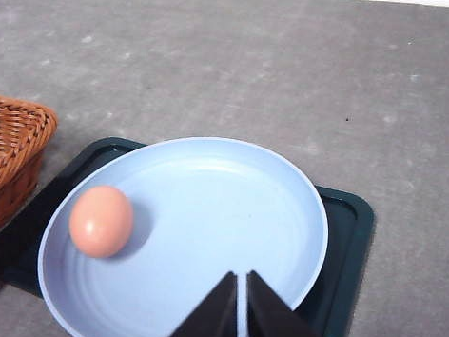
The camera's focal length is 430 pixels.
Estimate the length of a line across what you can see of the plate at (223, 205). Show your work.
Physical span ≈ 19.6 cm
Edge pixels: (40, 287), (318, 194)
Apparent span = sqrt((318 - 40)^2 + (287 - 194)^2) = 293 px
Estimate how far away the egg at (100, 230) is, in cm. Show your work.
Physical span ≈ 5.0 cm
Edge pixels: (100, 186), (100, 257)
Apparent span = 257 - 186 = 71 px
Depth = focal length * physical span / apparent span = 430 * 5.0 / 71 = 30.3 cm
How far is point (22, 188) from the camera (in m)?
0.352
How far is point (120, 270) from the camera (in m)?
0.307
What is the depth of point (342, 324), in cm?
27.0
